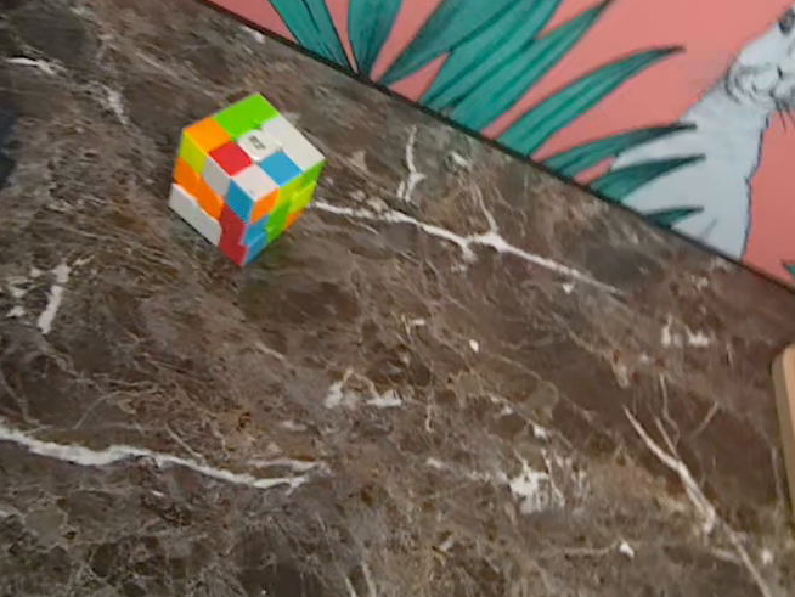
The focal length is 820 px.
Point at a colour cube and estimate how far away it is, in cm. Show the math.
Pixel: (248, 169)
Edges: (190, 224), (291, 123)
Span in pixels = √((291 − 190)² + (224 − 123)²) = 143 px
Actual span ≈ 7.6 cm
Distance from the camera = focal length × actual span / span in pixels = 820 × 7.6 / 143 = 43.6 cm
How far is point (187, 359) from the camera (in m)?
0.415
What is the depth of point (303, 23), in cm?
60.6
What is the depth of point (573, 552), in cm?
43.8
